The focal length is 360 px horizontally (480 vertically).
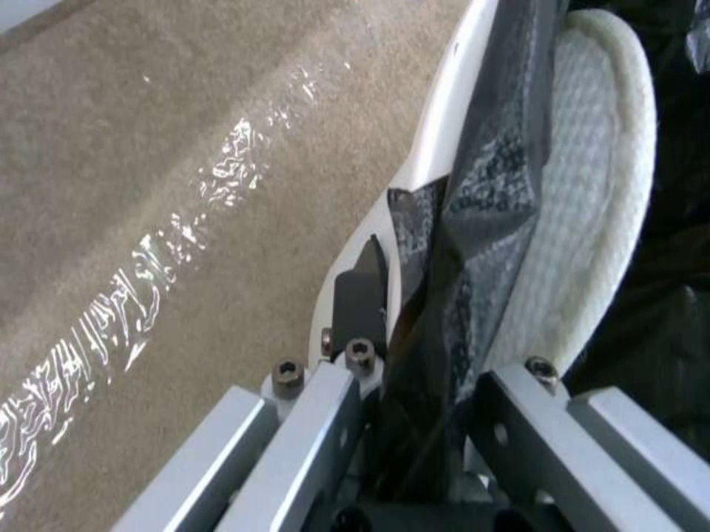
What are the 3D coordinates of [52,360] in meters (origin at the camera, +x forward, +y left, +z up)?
(0.267, 0.228, -0.054)

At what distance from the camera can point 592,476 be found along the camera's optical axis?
6.4 cm

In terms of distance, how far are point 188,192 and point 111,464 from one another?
0.592 feet

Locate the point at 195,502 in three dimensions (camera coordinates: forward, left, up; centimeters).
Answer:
(6.4, 2.9, -3.2)

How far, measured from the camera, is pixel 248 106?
38.5 centimetres

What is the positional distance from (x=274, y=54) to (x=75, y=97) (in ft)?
0.65

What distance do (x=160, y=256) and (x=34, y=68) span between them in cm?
15.7

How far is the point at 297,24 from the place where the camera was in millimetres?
439

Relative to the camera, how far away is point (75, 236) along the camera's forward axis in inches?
11.46

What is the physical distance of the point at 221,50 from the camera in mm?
384

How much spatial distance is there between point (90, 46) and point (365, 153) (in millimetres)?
283

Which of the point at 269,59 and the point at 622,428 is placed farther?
the point at 269,59

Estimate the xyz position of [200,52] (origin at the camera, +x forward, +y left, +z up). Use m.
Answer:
(0.373, 0.162, 0.167)

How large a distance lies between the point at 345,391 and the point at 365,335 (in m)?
0.02

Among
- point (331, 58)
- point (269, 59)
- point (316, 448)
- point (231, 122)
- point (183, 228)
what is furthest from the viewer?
point (331, 58)

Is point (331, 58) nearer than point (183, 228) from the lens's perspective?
No

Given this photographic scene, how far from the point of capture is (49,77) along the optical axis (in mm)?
305

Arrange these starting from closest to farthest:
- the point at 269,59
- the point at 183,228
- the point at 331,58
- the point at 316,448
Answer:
the point at 316,448
the point at 183,228
the point at 269,59
the point at 331,58

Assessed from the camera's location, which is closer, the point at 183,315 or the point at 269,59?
the point at 183,315

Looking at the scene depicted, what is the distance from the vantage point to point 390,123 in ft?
1.53

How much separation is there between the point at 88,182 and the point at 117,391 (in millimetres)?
136

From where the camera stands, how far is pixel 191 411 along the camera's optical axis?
11.68 inches

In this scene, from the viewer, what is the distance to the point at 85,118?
312mm
